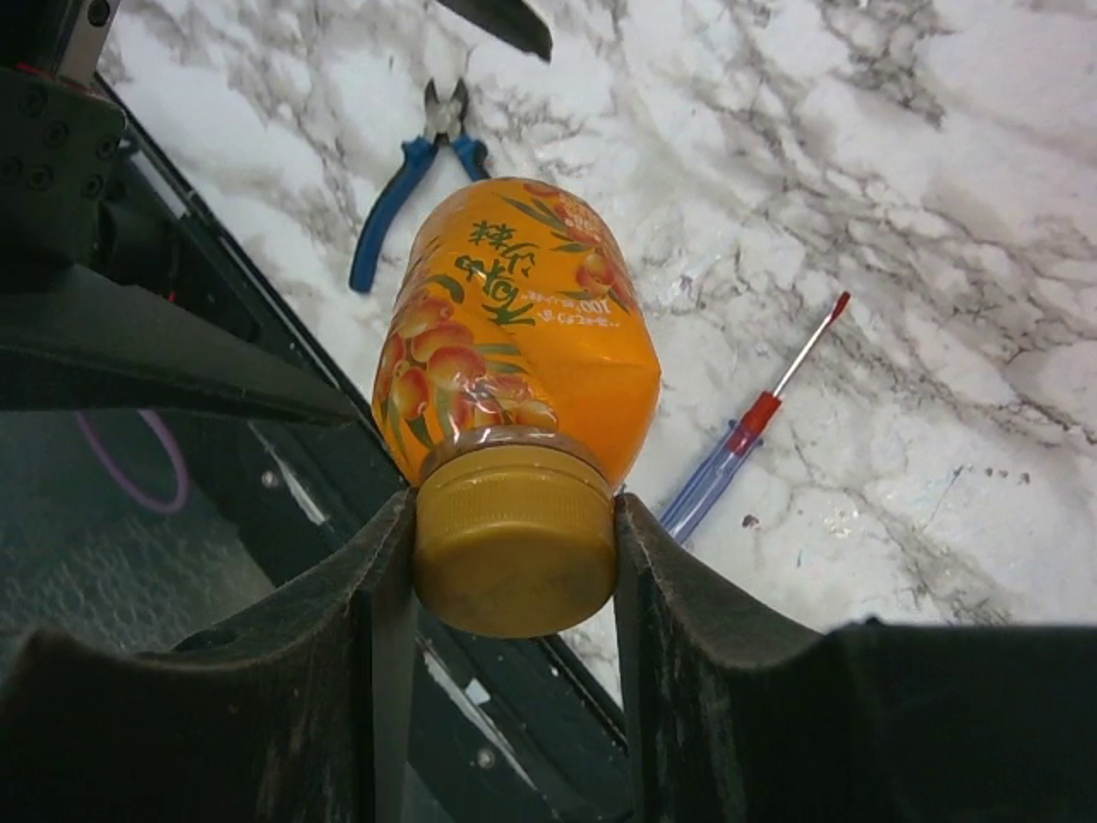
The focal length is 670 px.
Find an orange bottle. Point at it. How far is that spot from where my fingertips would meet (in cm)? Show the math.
Where the fingertips would meet: pixel (527, 504), depth ≈ 14.9 cm
Orange bottle: pixel (516, 390), depth ≈ 13.3 cm
Forward = object depth - fingertip depth = 13.3 - 14.9 = -1.6 cm
Right of the fingertips ≈ -0.1 cm
Down from the fingertips ≈ -2.5 cm
Straight-line distance = √(forward² + right² + down²) = √((-1.6)² + (-0.1)² + (-2.5)²) = 3.0 cm
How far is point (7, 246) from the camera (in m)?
0.142
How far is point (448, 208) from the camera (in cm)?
17.8
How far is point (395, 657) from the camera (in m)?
0.092
